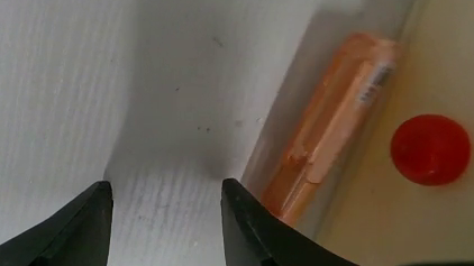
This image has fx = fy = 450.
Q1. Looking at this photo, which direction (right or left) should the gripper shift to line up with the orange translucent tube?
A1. Right

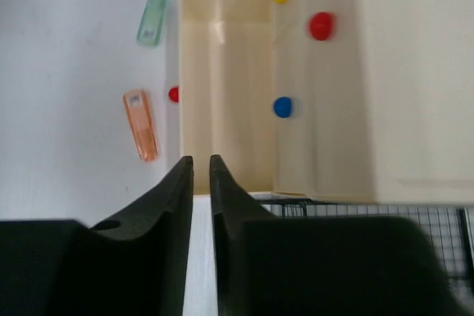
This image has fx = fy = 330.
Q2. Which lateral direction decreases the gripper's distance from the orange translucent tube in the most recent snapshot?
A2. Left

